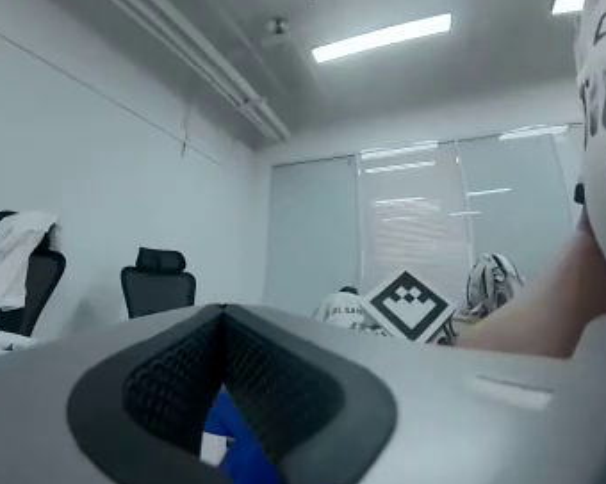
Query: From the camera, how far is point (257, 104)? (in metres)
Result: 2.44 m
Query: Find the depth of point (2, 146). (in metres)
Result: 0.81 m
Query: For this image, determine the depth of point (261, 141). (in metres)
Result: 3.45 m
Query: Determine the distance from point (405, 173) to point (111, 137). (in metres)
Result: 2.79 m
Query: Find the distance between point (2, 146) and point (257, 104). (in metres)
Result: 2.23 m
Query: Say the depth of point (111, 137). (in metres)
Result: 1.50 m
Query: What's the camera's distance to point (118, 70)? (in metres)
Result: 1.46 m
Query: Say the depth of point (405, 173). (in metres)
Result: 2.81 m
